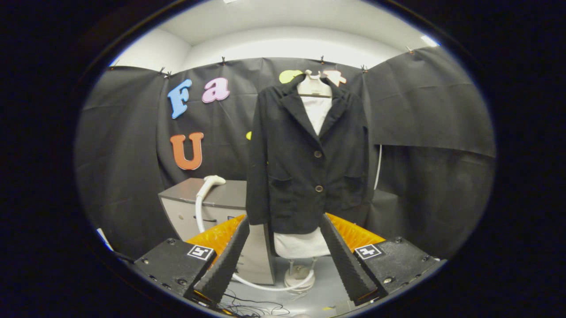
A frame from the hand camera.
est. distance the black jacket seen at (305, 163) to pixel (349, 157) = 0.159 metres.
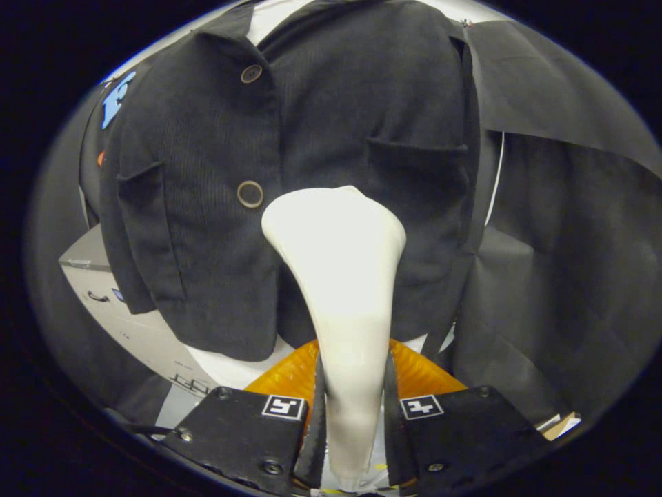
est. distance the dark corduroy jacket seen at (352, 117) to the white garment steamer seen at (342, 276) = 0.139 metres.
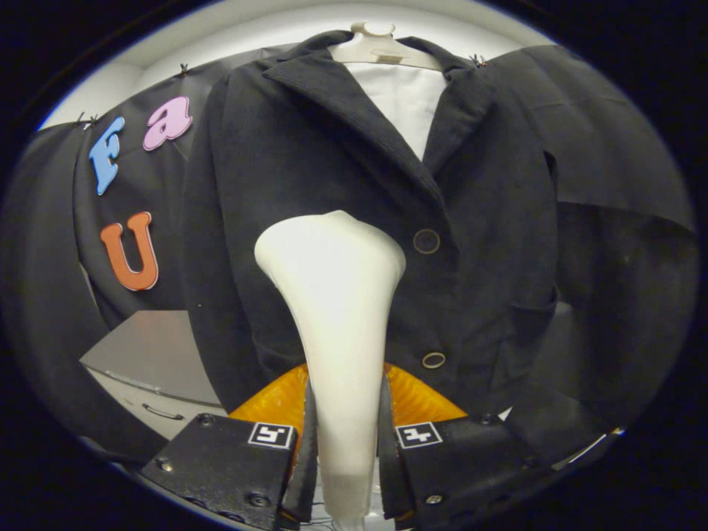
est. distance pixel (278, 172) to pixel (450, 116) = 0.167 metres.
